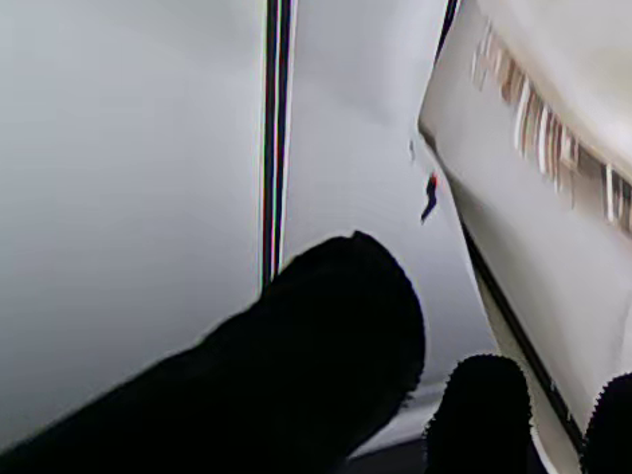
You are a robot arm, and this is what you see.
| point x=537, y=234/point x=625, y=207 farther from lens | point x=537, y=234 |
| point x=529, y=82 to point x=604, y=250 dist | 21.0cm |
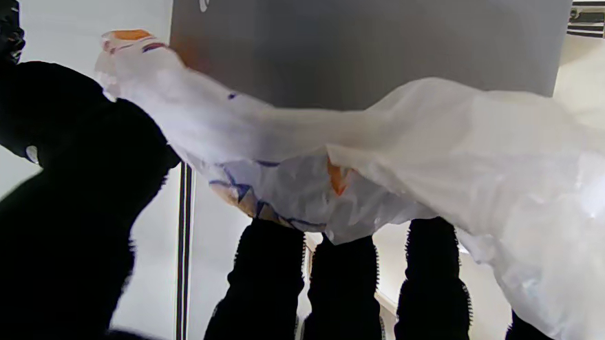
| point x=482, y=314/point x=17, y=116 farther from lens | point x=482, y=314 |
| point x=10, y=23 to point x=214, y=283 dist | 88.4cm |
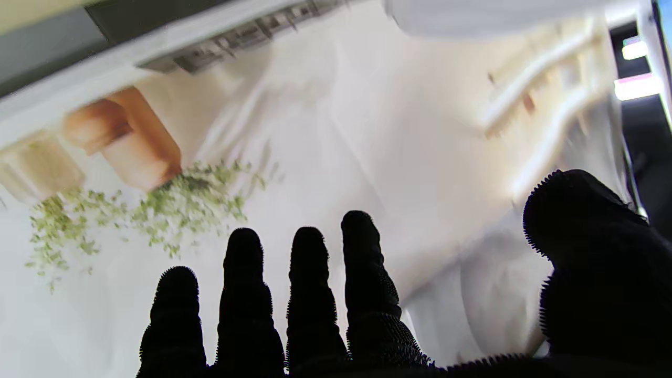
| point x=181, y=232/point x=417, y=286 farther from lens | point x=417, y=286 |
| point x=97, y=318 to point x=455, y=137 dist | 68.0cm |
